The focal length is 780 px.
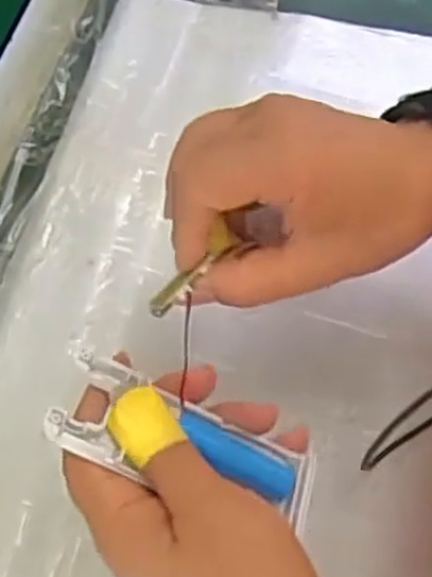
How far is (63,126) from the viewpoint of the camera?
1.710 feet

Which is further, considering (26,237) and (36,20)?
(36,20)

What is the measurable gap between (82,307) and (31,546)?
0.142 metres

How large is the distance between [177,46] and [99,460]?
347mm

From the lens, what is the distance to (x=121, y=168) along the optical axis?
0.517 m

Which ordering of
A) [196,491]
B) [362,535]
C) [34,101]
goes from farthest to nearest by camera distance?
1. [34,101]
2. [362,535]
3. [196,491]

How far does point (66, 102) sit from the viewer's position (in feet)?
1.736

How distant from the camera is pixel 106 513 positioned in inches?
11.26

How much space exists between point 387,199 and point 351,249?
2.3cm

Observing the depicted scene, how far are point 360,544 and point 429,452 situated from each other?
6.8cm

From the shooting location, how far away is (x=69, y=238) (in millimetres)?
500

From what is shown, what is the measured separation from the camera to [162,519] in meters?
0.283

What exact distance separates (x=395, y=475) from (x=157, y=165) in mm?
244

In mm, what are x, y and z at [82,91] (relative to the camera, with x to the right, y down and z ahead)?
(-93, -137, 528)

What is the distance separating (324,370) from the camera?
499mm

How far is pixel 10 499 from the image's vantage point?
46.3 centimetres

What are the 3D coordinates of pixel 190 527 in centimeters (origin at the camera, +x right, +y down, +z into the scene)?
(-0.9, 8.0, 27.2)

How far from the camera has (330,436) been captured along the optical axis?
0.499 meters

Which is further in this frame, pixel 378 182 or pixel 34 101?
pixel 34 101

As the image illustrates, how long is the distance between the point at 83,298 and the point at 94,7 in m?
0.222

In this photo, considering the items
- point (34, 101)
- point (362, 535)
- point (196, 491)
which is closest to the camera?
point (196, 491)

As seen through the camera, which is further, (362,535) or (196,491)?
(362,535)

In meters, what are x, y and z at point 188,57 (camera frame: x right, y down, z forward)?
(-0.019, -0.164, 0.542)
